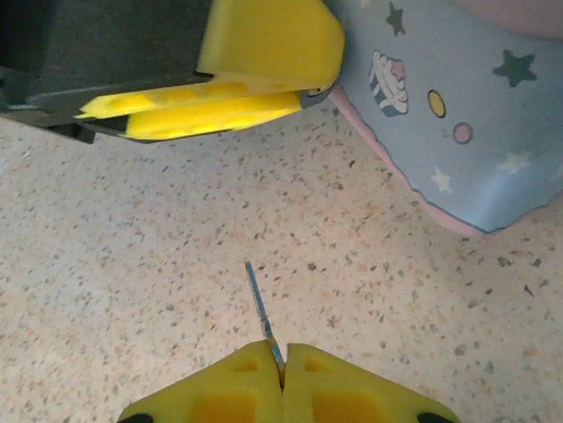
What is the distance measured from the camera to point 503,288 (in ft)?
0.479

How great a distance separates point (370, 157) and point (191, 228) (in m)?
0.092

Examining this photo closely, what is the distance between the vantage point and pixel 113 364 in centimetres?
19.8

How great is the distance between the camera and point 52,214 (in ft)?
0.845

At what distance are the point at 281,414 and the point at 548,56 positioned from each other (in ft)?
0.243

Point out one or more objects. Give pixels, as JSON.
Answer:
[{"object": "key", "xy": [262, 309]}]

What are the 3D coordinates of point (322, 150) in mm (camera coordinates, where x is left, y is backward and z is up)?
(-19, -196, 28)

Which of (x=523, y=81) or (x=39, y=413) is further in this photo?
(x=39, y=413)

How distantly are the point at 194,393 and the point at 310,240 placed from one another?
4.53 inches

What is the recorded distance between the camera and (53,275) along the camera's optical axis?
0.237 metres

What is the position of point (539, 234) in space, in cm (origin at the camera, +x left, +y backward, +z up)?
(-8.9, -14.8, -0.8)

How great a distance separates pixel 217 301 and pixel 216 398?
0.118 meters

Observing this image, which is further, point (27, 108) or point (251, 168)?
point (251, 168)

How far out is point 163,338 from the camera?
0.192m

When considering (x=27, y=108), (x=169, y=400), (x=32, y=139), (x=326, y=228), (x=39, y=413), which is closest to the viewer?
(x=169, y=400)

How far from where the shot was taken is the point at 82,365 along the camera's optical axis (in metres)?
0.205

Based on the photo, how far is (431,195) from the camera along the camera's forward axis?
0.367 ft

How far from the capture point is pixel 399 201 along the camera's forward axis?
6.79 inches
